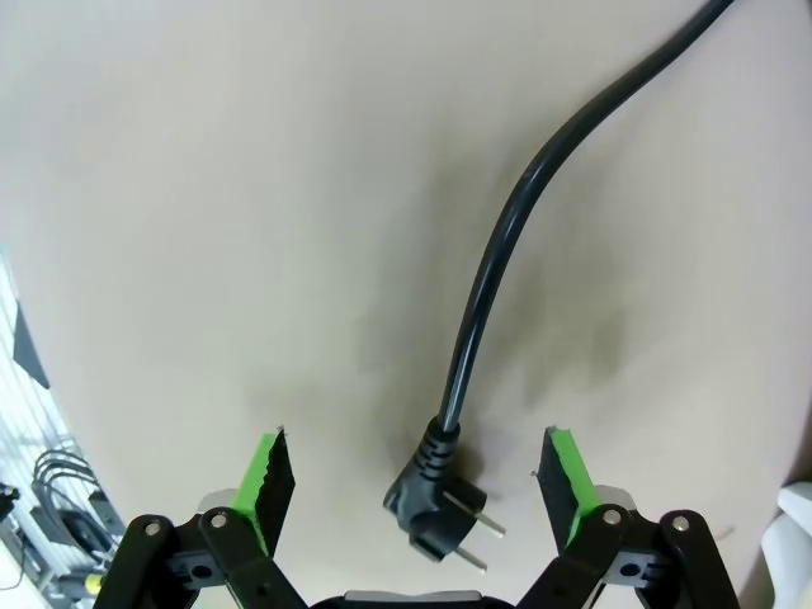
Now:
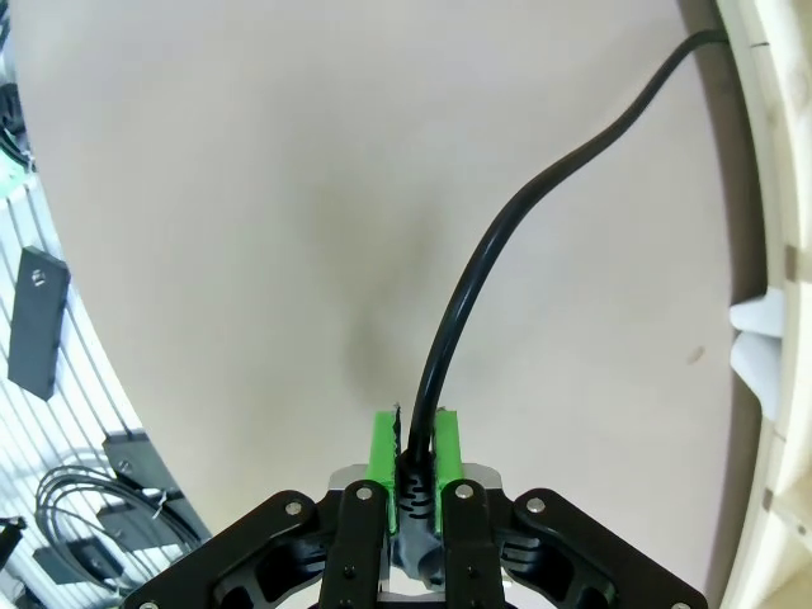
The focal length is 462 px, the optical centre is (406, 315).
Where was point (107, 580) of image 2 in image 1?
[94, 552]
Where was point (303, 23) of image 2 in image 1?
[262, 62]
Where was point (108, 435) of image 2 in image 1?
hidden
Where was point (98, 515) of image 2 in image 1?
[89, 499]
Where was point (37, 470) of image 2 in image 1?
[39, 443]
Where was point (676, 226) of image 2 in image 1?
[749, 400]
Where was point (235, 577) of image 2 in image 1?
on the gripper
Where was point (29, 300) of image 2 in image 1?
hidden
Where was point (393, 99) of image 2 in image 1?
[378, 191]
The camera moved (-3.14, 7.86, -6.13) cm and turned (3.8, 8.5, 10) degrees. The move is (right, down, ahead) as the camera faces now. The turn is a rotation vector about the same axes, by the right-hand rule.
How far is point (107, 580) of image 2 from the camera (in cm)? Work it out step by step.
In image 1: (94, 552)
Lens distortion: too large to triangulate
Estimated depth ≈ 43.5 cm
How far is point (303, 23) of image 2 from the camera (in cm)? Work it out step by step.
In image 1: (262, 62)
Lens distortion: too large to triangulate
Estimated depth ≈ 19.3 cm
